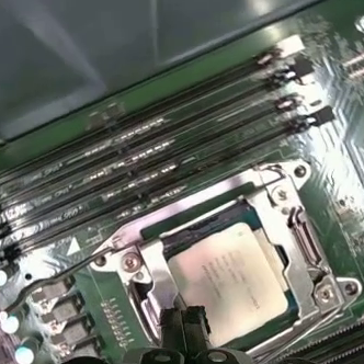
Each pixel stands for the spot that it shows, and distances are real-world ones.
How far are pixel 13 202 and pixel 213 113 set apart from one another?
0.09 m

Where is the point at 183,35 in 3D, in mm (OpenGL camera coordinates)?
(1, 50, -147)

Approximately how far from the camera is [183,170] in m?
0.19

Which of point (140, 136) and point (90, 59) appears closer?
point (90, 59)

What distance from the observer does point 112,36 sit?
0.11 meters

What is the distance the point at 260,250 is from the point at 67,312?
0.09 metres

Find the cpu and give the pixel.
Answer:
(234, 272)

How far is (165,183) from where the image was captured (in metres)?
0.18

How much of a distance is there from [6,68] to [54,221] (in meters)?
0.09

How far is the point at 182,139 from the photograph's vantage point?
0.19 metres

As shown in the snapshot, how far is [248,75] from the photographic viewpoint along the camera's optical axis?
7.24 inches

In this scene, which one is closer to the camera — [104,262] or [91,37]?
[91,37]

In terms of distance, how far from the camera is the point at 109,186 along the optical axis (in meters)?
0.19

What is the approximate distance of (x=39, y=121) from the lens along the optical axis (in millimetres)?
180

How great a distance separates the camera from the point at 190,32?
0.15 m

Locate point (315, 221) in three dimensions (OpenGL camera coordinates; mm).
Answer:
(57, -17, -193)
